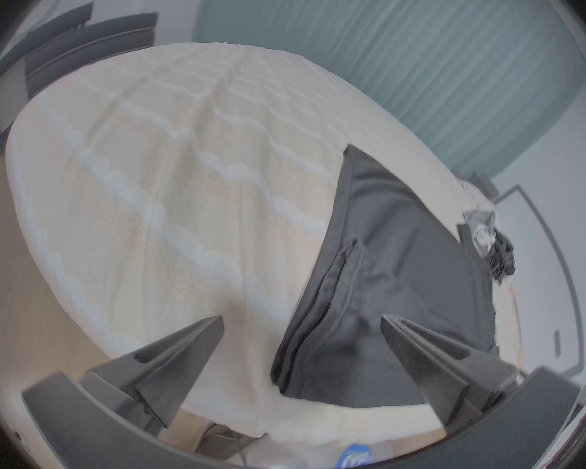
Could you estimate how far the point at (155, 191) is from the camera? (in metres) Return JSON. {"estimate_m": 0.104}
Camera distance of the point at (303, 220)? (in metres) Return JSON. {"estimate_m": 0.149}
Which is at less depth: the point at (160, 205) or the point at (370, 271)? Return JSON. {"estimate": "point at (160, 205)"}
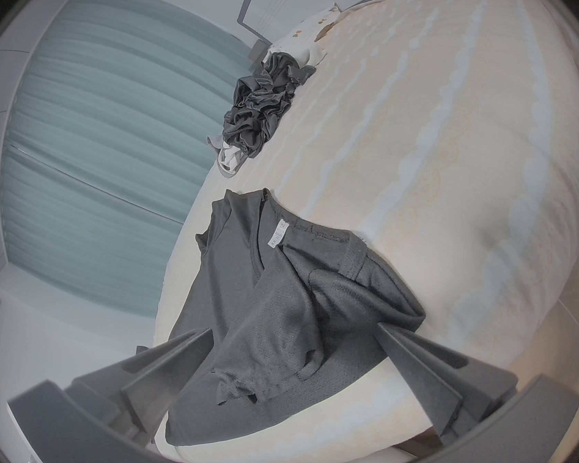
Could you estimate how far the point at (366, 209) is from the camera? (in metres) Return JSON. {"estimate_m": 0.123}
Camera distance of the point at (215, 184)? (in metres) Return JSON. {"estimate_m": 0.693}
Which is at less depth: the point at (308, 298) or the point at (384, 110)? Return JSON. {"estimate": "point at (308, 298)"}
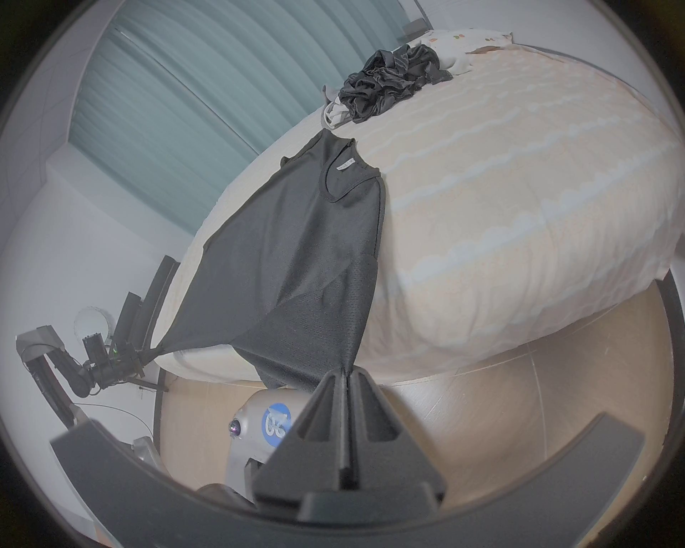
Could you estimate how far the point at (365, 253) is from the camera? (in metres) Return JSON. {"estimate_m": 0.159}
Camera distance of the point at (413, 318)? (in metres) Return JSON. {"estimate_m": 0.136}
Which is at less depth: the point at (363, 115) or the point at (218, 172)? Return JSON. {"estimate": "point at (363, 115)"}
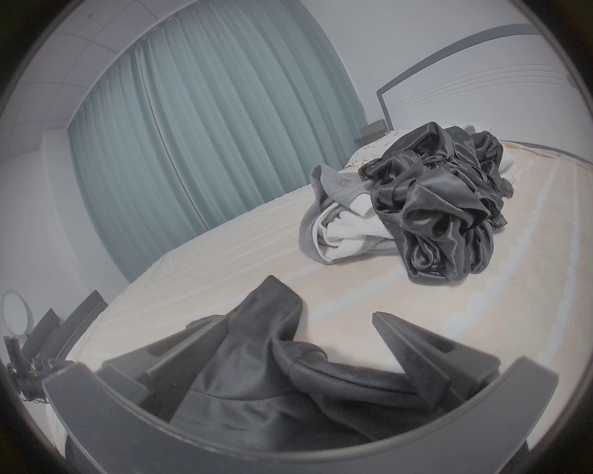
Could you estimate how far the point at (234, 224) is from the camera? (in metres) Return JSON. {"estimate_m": 0.767}
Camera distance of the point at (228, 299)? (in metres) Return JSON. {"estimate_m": 0.219}
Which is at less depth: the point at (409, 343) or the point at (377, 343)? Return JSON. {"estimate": "point at (409, 343)"}
